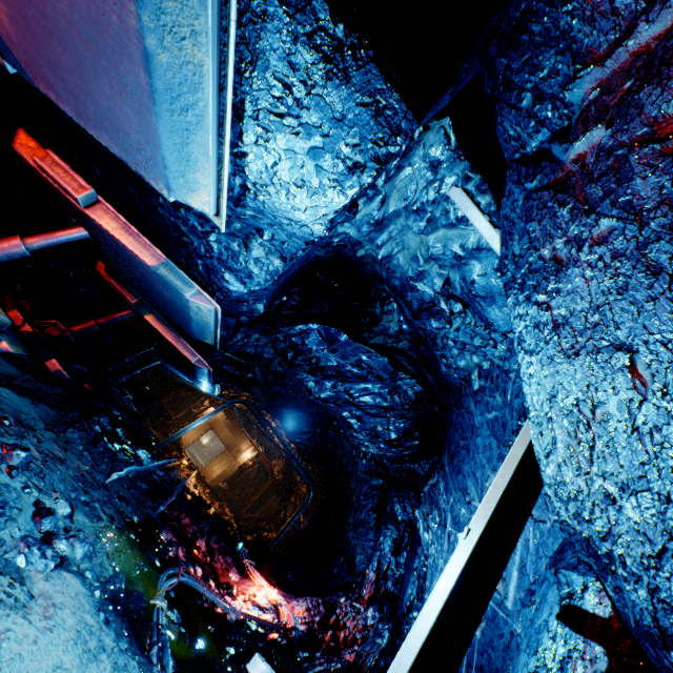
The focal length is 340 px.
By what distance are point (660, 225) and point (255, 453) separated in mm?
25615

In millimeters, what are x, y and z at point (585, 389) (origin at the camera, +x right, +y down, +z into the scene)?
(1004, 214, 1358)

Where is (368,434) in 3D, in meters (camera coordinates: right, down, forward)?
(0.57, 1.76, 6.03)

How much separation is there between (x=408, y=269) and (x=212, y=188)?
246 cm

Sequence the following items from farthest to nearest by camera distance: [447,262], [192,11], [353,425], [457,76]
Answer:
[353,425] > [447,262] > [457,76] > [192,11]

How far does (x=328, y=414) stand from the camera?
9.80 m

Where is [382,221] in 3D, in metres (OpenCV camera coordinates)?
(0.45, -1.13, 3.30)

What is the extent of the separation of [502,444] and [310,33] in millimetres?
3347

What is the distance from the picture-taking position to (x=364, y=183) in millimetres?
2045

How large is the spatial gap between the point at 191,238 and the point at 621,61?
11.3 feet

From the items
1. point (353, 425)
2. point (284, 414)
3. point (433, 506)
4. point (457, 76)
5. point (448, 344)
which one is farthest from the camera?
point (284, 414)

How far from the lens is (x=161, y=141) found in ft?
6.52

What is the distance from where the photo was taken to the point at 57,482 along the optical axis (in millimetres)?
3373

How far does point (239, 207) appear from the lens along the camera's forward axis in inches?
100

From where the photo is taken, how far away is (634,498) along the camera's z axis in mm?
1161

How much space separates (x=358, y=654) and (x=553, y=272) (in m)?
6.80

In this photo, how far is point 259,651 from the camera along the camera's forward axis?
199 inches

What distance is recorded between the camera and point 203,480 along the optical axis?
20125 mm

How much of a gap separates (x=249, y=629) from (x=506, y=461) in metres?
5.51

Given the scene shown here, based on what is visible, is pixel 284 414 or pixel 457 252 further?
pixel 284 414

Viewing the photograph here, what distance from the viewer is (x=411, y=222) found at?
10.8ft

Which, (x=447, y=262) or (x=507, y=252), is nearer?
(x=507, y=252)

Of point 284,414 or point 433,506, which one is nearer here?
point 433,506
